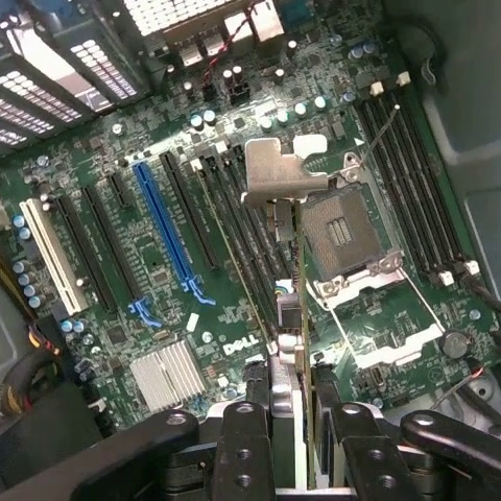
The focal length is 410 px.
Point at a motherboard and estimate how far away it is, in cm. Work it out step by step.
Pixel: (179, 270)
Edge pixels: (58, 325), (442, 162)
Size in the image = sqrt((442 - 58)^2 + (325 - 162)^2) = 417 px
Actual size: about 30.6 cm
Distance from the camera = focal length * actual size / size in the image = 410 * 30.6 / 417 = 30.1 cm
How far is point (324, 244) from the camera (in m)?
0.30
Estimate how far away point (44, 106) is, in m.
0.25
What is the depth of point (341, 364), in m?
0.31
